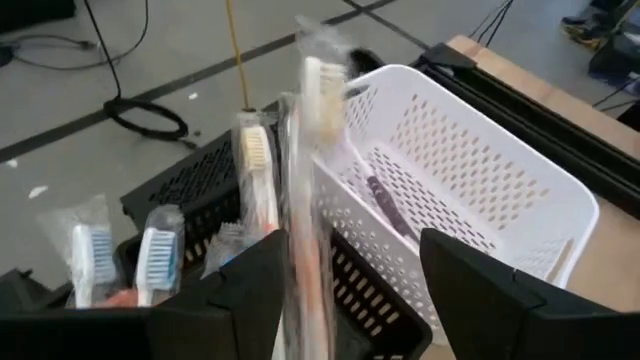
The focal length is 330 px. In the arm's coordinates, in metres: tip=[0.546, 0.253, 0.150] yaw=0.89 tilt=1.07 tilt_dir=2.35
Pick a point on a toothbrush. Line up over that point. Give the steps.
Toothbrush: pixel (92, 244)
Spot straight below the gripper: (309, 324)
Error right in the image ≈ -0.113 m
Error up in the image ≈ 0.023 m
Image right, in the arm's axes = (cos(yaw), sin(yaw)) = (cos(0.89), sin(0.89)) = (0.629, 0.777)
Image up, in the arm's axes = (-sin(yaw), cos(yaw)) = (-0.777, 0.629)
Move = error right × image right + error up × image up = -0.113 × (0.629, 0.777) + 0.023 × (-0.777, 0.629) = (-0.089, -0.073) m
Target = tip + move = (0.546, 0.253) + (-0.089, -0.073) = (0.457, 0.180) m
Length of the move = √((-0.089)² + (-0.073)²) = 0.115 m
Already lined up (within 0.02 m)? 0.115 ≥ 0.02, so no
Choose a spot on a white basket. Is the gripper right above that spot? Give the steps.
White basket: pixel (476, 188)
Spot straight below the gripper: (309, 324)
Error right in the image ≈ 0.151 m
Error up in the image ≈ 0.129 m
Image right, in the arm's axes = (cos(yaw), sin(yaw)) = (cos(0.89), sin(0.89)) = (0.629, 0.777)
Image up, in the arm's axes = (-sin(yaw), cos(yaw)) = (-0.777, 0.629)
Move = error right × image right + error up × image up = 0.151 × (0.629, 0.777) + 0.129 × (-0.777, 0.629) = (-0.005, 0.198) m
Target = tip + move = (0.546, 0.253) + (-0.005, 0.198) = (0.541, 0.451) m
Length of the move = √((-0.005)² + 0.198²) = 0.198 m
Lined up (within 0.02 m)? 0.198 ≥ 0.02, so no
